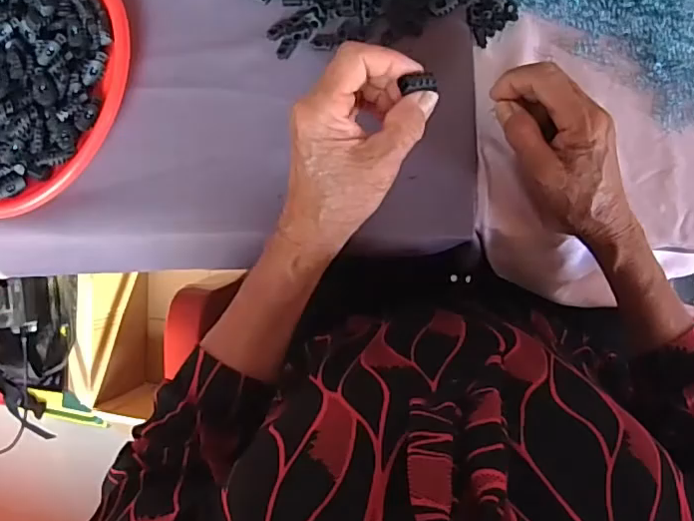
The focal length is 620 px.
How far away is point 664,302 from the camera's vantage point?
0.361 metres

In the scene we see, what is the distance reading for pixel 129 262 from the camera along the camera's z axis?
449 mm

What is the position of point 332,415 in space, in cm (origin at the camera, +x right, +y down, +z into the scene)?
(-0.6, 7.0, 27.2)

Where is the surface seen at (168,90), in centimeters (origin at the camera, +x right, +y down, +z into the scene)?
(-12.7, -12.7, 42.5)

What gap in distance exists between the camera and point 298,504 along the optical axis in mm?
226

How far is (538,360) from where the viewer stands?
0.331m

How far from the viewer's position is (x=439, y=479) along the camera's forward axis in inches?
8.53

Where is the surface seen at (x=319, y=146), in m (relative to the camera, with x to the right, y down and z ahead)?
(-0.013, -0.060, 0.318)

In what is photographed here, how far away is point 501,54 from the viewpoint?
40.9cm

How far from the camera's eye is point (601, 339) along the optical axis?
1.621 feet

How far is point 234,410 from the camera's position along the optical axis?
35.7 centimetres

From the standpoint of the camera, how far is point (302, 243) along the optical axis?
0.340 metres
